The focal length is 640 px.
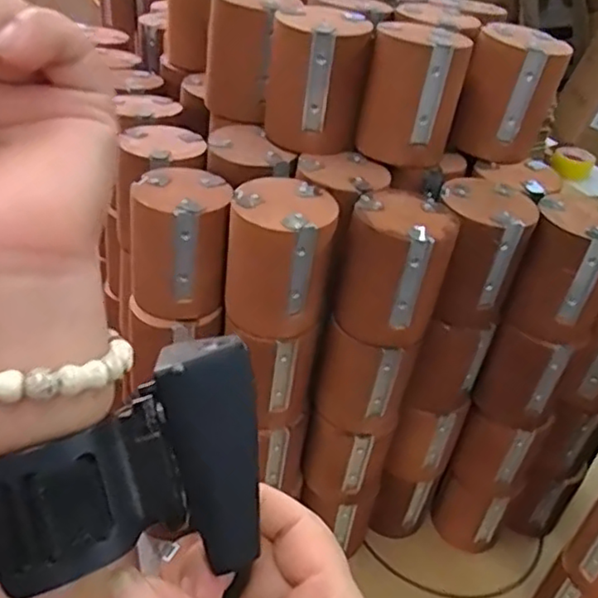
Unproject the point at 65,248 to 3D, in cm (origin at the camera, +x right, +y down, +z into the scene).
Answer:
(-6.1, -1.3, 16.5)

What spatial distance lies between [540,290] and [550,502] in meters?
0.309

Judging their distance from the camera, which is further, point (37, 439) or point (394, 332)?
point (394, 332)

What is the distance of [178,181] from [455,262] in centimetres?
22.9

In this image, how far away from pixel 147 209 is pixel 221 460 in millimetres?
305

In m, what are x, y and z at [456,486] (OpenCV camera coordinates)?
(0.165, 0.196, 0.666)

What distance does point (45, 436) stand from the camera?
0.165 meters

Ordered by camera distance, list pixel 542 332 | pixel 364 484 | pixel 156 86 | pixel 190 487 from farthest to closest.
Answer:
pixel 156 86 > pixel 364 484 > pixel 542 332 > pixel 190 487

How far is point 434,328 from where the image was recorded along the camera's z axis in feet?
1.758

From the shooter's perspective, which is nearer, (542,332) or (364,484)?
(542,332)

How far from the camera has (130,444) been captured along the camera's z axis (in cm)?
18.9

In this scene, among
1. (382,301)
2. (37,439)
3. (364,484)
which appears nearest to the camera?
(37,439)

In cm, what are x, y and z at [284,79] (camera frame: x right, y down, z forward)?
(-1.2, -18.1, 52.7)

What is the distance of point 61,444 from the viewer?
0.549 feet

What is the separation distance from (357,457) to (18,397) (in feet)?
1.515

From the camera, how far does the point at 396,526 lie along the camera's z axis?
710mm

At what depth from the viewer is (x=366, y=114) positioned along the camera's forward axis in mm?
534

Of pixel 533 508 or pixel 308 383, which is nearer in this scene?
pixel 308 383

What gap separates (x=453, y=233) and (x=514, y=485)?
1.073 ft

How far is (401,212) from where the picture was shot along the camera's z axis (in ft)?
1.562

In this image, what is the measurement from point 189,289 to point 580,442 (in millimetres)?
425

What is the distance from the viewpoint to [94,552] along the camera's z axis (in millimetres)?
165

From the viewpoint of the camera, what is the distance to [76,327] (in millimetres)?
168
